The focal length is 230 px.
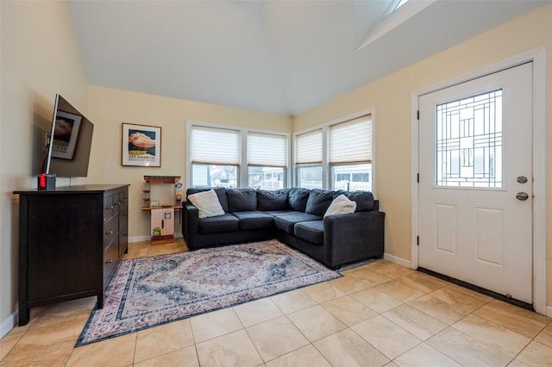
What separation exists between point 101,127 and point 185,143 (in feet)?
4.04

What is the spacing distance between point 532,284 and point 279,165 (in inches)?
154

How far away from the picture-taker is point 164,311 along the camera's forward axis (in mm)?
1801

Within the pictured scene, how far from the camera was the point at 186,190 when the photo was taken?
3963mm

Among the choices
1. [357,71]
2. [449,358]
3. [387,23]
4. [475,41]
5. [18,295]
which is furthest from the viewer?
[357,71]

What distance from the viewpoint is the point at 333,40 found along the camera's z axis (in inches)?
118

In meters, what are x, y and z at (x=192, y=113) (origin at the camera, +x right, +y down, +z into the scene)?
(-1.50, -1.27, 4.11)

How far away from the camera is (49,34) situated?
7.18 ft

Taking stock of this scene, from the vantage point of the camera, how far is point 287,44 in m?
3.46

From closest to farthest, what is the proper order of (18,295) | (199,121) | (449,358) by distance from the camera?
(449,358) → (18,295) → (199,121)

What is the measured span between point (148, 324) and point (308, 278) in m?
1.47

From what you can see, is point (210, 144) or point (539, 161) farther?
point (210, 144)

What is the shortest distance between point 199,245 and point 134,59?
9.50ft

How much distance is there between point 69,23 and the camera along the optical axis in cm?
272

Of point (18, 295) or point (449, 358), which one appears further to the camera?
point (18, 295)

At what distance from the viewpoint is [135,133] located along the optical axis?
12.2ft

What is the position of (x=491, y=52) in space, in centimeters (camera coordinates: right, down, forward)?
(196, -119, 207)

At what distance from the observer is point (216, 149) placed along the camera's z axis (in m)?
4.36

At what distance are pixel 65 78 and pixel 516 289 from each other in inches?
195

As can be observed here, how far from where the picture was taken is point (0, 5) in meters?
1.48

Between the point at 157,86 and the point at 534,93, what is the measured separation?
4540 mm

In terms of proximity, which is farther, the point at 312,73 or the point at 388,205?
the point at 312,73

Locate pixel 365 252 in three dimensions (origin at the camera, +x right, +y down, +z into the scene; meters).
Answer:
(1.13, 0.88, 2.87)
